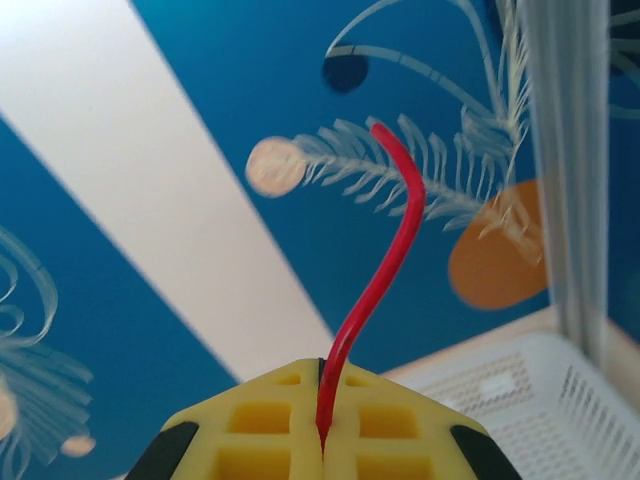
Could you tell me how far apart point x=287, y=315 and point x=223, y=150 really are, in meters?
0.187 meters
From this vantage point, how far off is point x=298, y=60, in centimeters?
28.7 centimeters
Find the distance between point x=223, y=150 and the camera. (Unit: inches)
12.4 inches
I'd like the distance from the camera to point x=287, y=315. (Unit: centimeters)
41.5 centimeters
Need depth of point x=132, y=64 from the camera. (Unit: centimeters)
27.4 centimeters
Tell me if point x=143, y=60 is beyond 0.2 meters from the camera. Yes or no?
yes
